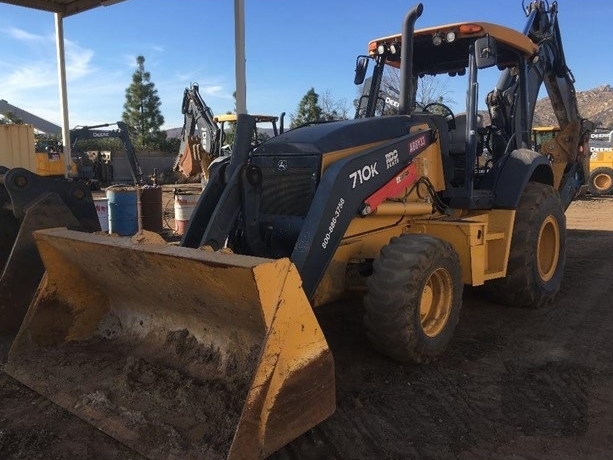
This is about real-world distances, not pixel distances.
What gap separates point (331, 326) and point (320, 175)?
4.82 ft

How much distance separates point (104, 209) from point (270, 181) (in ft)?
18.6

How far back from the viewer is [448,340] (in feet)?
13.7

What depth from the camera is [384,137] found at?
4589mm

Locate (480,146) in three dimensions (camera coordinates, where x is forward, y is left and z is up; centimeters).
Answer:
(570, -185, 89)

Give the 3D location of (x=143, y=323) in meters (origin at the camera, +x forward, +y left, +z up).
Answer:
(3.98, 1.21, -0.70)

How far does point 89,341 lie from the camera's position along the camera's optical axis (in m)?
4.14

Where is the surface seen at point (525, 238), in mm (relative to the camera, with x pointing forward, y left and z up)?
(5286, -2156, -84)

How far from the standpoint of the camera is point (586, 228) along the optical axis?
12.2m

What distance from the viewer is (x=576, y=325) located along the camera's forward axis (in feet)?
16.9

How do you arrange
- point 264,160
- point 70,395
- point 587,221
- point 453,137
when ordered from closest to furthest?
1. point 70,395
2. point 264,160
3. point 453,137
4. point 587,221

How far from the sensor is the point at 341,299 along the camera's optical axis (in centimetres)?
453

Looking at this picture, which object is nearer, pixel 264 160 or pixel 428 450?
pixel 428 450

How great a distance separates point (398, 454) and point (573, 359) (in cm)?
213

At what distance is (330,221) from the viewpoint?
147 inches

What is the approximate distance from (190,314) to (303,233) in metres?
0.94

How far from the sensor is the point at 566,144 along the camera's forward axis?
751cm

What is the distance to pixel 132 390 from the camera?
3.36 m

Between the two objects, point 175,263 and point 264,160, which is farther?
point 264,160

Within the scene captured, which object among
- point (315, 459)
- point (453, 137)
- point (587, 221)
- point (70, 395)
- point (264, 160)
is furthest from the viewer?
point (587, 221)

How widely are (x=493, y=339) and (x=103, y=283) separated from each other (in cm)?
332

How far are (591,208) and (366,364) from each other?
15207 millimetres

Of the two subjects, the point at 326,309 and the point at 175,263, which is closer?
the point at 175,263
